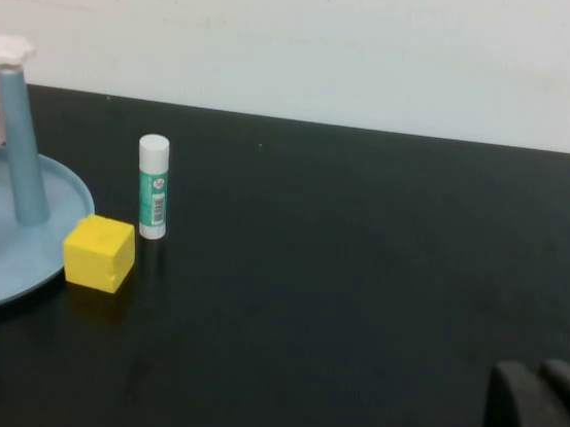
How far from the camera would you say pixel (80,84) is? -> ~561 millimetres
Distance from pixel (456,80) to pixel (407,109)? -> ~49 millimetres
is pixel (267,101) nearer to camera compared to pixel (499,237) -> no
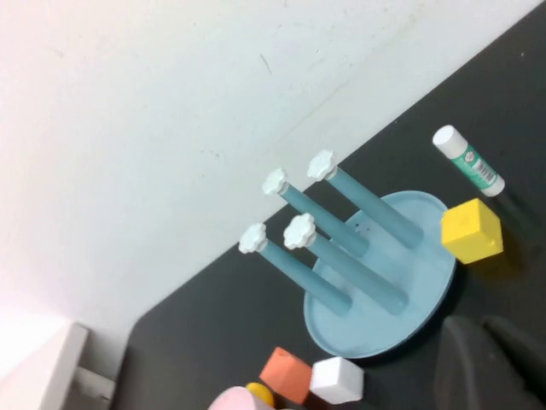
How far from the camera would you say pixel (236,125) is? -> ~592 millimetres
Distance from pixel (72,87) to pixel (61,84)? -> ~12 millimetres
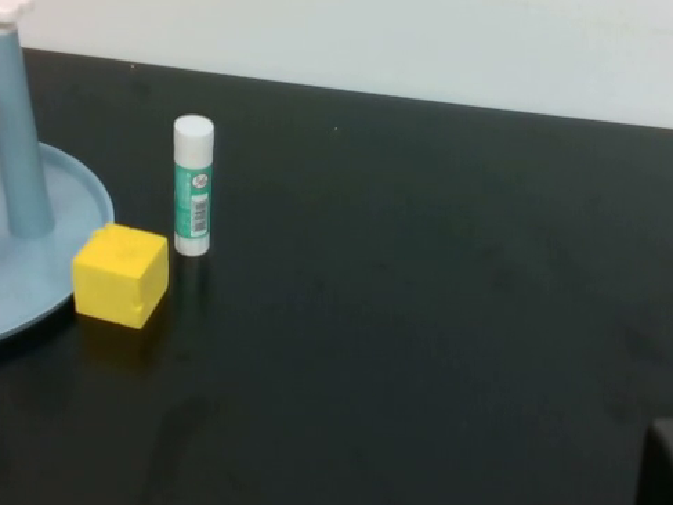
How far from the camera would you say pixel (510,209) is? -> ~498 millimetres
Distance from pixel (521,480) to pixel (467,194)? -> ~202 millimetres
